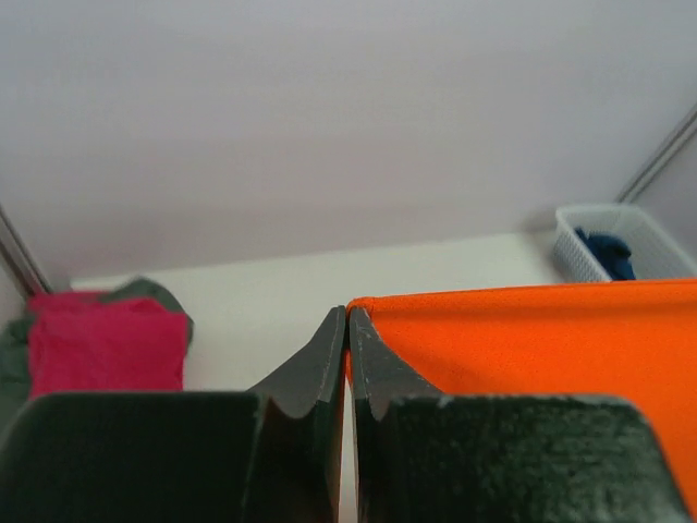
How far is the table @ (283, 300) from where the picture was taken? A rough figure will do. 29 in
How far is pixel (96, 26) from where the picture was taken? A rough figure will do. 17 in
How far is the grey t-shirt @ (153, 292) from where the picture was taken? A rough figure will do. 25 in
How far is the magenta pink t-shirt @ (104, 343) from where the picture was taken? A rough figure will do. 22 in
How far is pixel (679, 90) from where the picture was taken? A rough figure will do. 30 in
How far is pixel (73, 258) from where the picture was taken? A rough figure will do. 26 in
